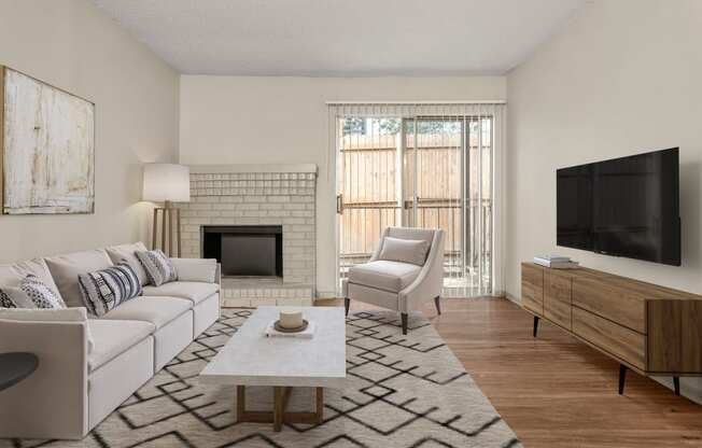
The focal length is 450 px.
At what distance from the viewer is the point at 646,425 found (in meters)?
2.26

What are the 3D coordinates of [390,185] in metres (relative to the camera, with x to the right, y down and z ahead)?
(0.49, -0.48, 5.66)

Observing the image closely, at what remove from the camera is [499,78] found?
554cm

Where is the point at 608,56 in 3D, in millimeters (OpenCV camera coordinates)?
(1946, -1263, 3404)

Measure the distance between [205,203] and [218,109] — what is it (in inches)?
45.4

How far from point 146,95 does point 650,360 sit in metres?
4.77

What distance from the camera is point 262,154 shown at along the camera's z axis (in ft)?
18.1

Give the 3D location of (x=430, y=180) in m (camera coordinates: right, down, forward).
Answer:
(0.97, -0.54, 5.55)

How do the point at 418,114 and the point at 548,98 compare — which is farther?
the point at 418,114

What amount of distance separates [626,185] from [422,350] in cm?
181

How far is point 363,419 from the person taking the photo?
2.29m

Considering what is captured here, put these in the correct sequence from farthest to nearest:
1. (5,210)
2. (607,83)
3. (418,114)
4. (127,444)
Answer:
1. (418,114)
2. (607,83)
3. (5,210)
4. (127,444)

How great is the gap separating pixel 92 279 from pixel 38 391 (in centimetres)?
96

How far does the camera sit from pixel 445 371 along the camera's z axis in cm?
301

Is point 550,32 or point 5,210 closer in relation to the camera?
point 5,210

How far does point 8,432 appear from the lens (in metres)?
2.07

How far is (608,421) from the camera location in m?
2.30

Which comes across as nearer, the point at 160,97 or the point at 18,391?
the point at 18,391

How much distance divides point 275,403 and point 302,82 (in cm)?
424

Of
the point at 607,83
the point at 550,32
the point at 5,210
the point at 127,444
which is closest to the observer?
the point at 127,444

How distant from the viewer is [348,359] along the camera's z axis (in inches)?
127

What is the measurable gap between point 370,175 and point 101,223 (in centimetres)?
303

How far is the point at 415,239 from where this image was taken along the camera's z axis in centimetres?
468
